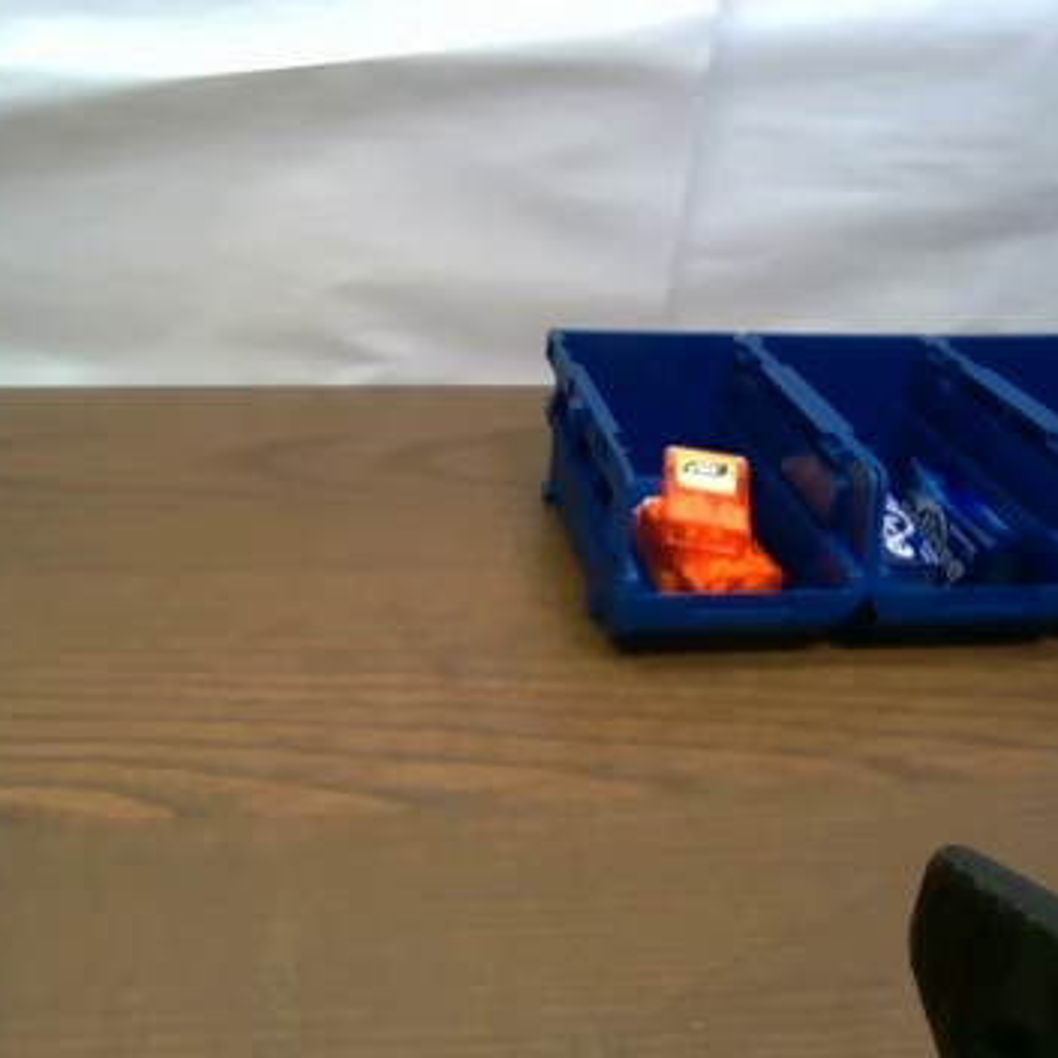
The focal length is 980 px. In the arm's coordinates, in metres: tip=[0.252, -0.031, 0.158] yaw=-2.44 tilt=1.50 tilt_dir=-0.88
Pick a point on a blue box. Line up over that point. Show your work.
Blue box: at (1023, 410)
Spot straight below the gripper: below the picture
Gap right in the picture ≈ 0.241 m
Gap up in the picture ≈ 0.337 m
Picture right, in the arm's axes = (cos(yaw), sin(yaw)) = (cos(-2.44), sin(-2.44)) = (-0.764, -0.645)
Picture up, in the arm's axes = (-sin(yaw), cos(yaw)) = (0.645, -0.764)
Move = gap right × picture right + gap up × picture up = 0.241 × (-0.764, -0.645) + 0.337 × (0.645, -0.764) = (0.033, -0.413) m
Target = tip + move = (0.252, -0.031) + (0.033, -0.413) = (0.285, -0.444) m
Length of the move = √(0.033² + (-0.413)²) = 0.414 m
Lined up before moving (within 0.02 m)? 0.414 ≥ 0.02, so no
